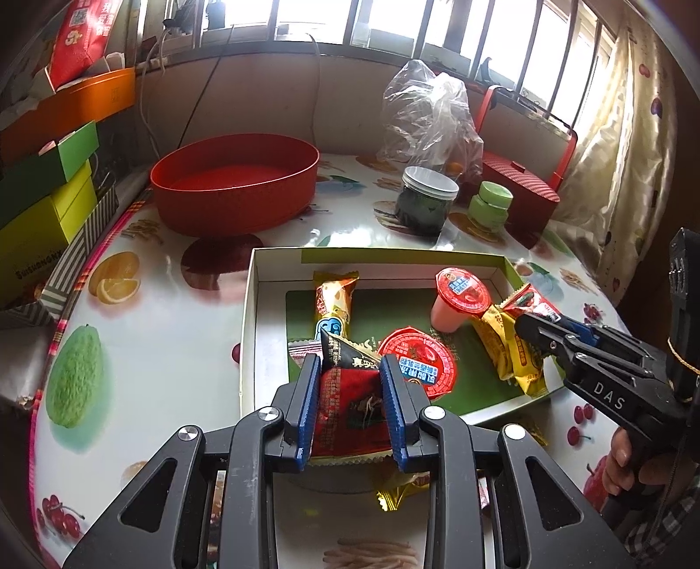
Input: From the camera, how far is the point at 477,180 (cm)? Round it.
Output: Roughly 38 cm.
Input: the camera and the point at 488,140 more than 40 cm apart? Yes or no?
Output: Yes
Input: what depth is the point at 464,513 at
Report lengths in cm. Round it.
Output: Its depth is about 4 cm.
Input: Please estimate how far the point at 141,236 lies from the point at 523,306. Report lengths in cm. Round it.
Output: About 38 cm, straight-line.
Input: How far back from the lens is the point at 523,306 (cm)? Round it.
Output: About 17 cm from the camera.
